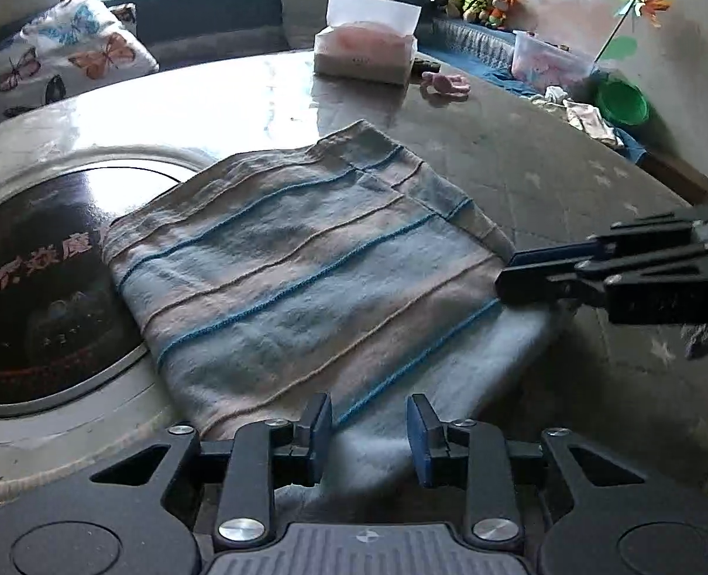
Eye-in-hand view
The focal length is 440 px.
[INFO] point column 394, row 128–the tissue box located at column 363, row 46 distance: 170 millimeters.
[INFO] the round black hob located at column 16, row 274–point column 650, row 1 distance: 2080 millimeters.
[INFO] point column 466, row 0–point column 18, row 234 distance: 2432 millimeters.
